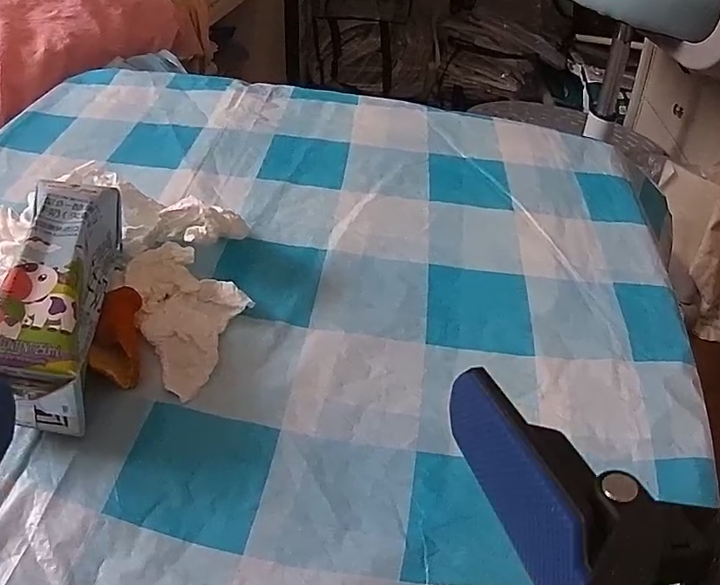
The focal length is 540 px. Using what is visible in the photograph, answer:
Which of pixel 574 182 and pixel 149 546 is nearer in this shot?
pixel 149 546

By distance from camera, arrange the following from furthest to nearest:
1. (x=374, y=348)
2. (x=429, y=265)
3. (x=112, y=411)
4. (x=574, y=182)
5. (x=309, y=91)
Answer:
(x=309, y=91) → (x=574, y=182) → (x=429, y=265) → (x=374, y=348) → (x=112, y=411)

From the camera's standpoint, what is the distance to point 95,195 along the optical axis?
23.0 cm

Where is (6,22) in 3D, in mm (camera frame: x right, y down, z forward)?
(-355, -279, 413)

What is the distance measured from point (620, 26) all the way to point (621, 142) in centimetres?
25.7

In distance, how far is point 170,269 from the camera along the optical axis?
25.6 cm

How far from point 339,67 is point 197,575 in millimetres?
1315

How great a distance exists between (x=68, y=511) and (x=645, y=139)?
3.579ft

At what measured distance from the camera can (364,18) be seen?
4.010ft

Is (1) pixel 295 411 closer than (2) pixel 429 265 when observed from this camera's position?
Yes

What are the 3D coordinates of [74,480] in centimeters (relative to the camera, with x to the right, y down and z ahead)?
(-10.7, 7.8, 18.1)

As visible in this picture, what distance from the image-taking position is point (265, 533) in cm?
18.1

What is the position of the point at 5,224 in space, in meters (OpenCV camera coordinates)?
(-0.204, -0.036, 0.261)

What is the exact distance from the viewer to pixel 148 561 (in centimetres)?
16.6

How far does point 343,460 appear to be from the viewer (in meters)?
0.208

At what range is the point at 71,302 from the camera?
18.0cm

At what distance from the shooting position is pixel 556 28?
4.293ft

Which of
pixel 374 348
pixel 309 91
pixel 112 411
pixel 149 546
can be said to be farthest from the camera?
pixel 309 91

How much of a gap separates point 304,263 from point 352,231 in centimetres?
4.0

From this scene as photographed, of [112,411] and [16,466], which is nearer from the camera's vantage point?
[16,466]

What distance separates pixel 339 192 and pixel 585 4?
0.439 metres

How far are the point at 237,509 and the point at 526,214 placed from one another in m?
0.245

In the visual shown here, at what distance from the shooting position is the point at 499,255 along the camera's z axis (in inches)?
11.92
